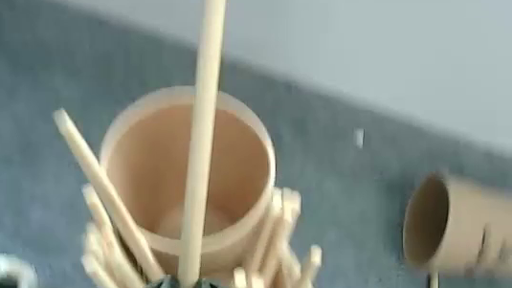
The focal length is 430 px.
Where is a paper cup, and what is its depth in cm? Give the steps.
Pixel: (457, 225)
Edges: (456, 273), (461, 179)
Size in the image = sqrt((461 - 456)**2 + (273 - 179)**2) = 94 px
True size ~ 7.2 cm
Distance = focal length * true size / size in the image = 430 * 7.2 / 94 = 32.9 cm
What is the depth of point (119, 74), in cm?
51.9
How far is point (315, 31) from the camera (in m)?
0.448
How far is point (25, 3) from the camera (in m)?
0.623
